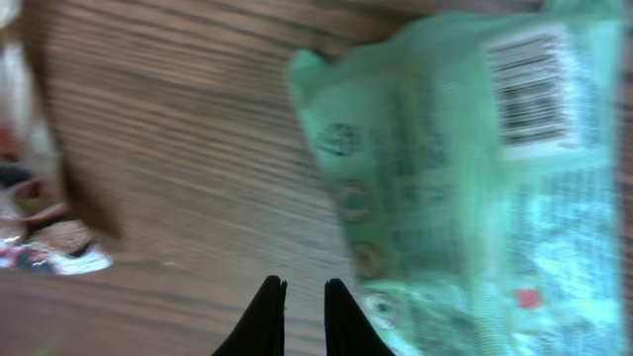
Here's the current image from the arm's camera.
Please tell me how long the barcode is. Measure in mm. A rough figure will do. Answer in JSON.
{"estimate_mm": 28}
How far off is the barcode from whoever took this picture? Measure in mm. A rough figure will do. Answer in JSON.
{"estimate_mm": 72}
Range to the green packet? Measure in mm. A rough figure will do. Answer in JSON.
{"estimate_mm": 83}
